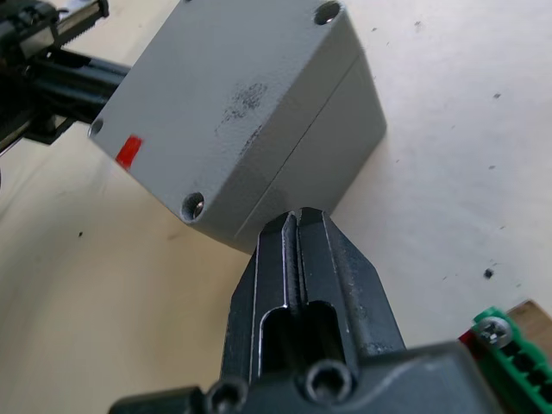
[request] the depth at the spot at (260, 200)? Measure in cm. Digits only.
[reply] 9.7
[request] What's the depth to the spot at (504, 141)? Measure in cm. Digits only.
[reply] 11.8
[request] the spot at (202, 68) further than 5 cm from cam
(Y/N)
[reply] Y
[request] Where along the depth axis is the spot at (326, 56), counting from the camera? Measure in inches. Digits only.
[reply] 3.7
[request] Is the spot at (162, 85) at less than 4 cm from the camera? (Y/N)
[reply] N
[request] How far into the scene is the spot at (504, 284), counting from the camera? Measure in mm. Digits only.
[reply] 104
